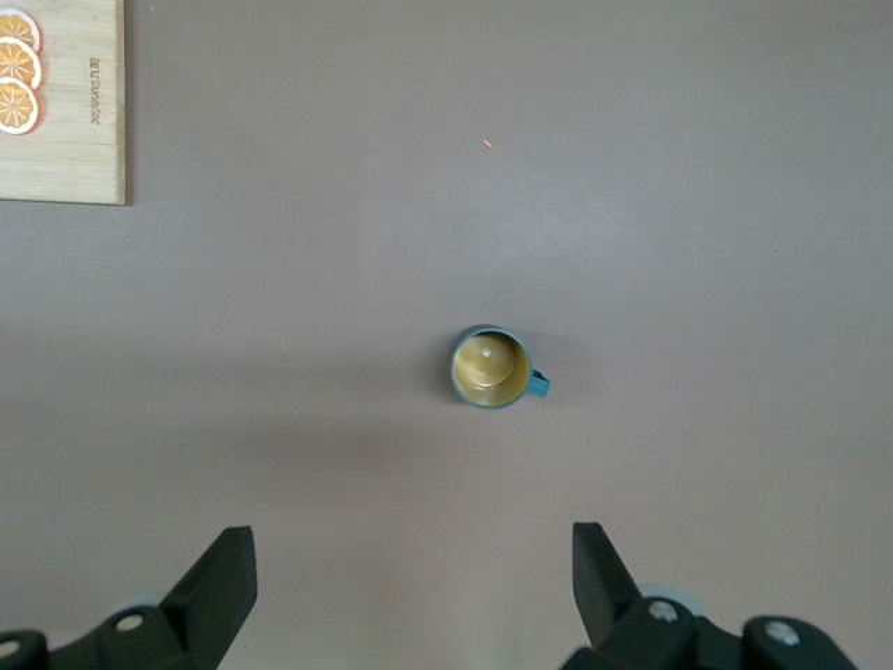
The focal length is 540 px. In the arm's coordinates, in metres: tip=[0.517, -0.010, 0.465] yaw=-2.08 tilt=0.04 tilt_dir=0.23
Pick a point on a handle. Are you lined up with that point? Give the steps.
Handle: pixel (537, 387)
Spot straight below the gripper: (448, 354)
Error right in the picture ≈ 0.093 m
Error up in the picture ≈ -0.027 m
Picture right, in the arm's axes = (cos(yaw), sin(yaw)) = (cos(-2.08), sin(-2.08)) = (-0.487, -0.873)
Picture up, in the arm's axes = (-sin(yaw), cos(yaw)) = (0.873, -0.487)
Move = error right · picture right + error up · picture up = 0.093 · (-0.487, -0.873) + (-0.027) · (0.873, -0.487) = (-0.069, -0.068) m
New position = tip + move = (0.517, -0.010) + (-0.069, -0.068) = (0.448, -0.078) m
Distance to move = √((-0.069)² + (-0.068)²) = 0.097 m
Lined up (within 0.02 m)? 0.097 ≥ 0.02, so no
